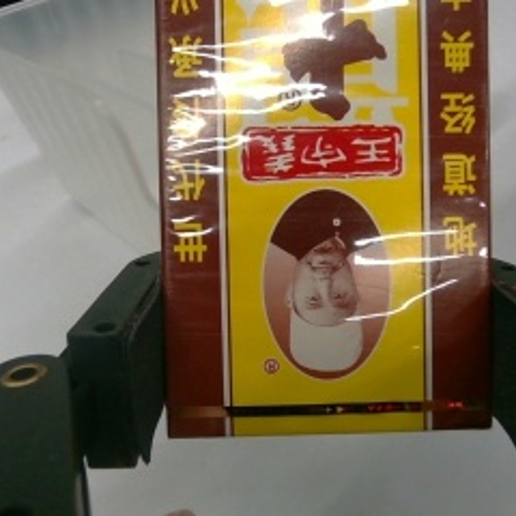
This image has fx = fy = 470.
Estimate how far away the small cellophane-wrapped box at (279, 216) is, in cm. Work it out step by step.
Actual size ~ 5.5 cm
Edges: (164, 218), (489, 214)
Size in the image = sqrt((489 - 164)**2 + (218 - 214)**2) = 325 px
Distance = focal length * actual size / size in the image = 470 * 5.5 / 325 = 8.0 cm
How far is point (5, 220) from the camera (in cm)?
25.3
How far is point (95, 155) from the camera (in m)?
0.174
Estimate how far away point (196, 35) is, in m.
0.075
